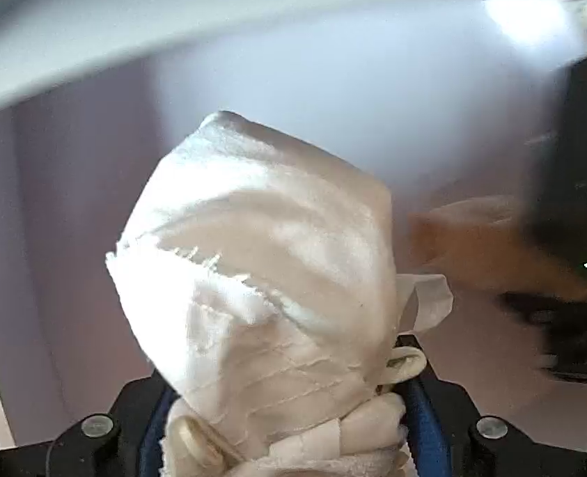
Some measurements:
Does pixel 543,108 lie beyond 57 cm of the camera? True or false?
False
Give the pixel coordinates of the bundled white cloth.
269,302
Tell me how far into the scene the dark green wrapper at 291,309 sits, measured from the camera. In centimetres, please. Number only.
No dark green wrapper in view
